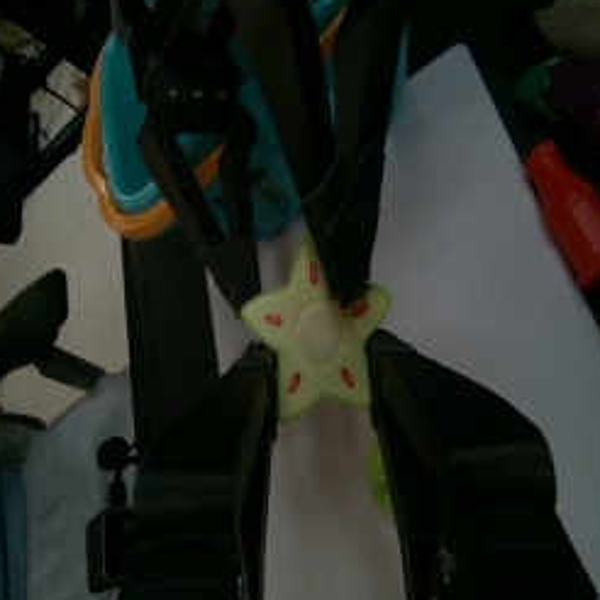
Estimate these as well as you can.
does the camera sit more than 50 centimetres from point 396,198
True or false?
false
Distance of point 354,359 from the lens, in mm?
120 millimetres
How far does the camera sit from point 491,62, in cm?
29 centimetres
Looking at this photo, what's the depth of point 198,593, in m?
0.06 metres
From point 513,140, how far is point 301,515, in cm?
25 centimetres
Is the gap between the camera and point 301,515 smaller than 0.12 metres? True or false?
false
